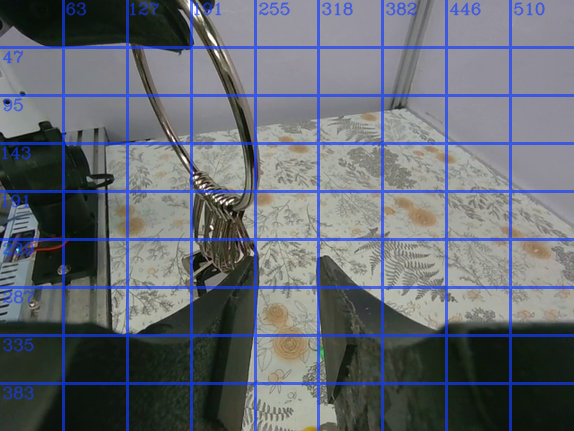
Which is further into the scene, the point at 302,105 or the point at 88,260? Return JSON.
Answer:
{"result": "point at 302,105"}
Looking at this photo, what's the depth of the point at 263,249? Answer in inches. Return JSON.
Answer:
{"result_in": 19.4}
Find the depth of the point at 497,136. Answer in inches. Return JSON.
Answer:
{"result_in": 27.7}
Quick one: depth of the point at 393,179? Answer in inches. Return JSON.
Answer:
{"result_in": 25.4}
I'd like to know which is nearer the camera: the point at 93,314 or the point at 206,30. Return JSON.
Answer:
{"result": "point at 206,30"}
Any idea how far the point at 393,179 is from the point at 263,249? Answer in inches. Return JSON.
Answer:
{"result_in": 11.7}
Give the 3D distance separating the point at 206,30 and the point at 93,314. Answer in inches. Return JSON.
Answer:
{"result_in": 15.3}
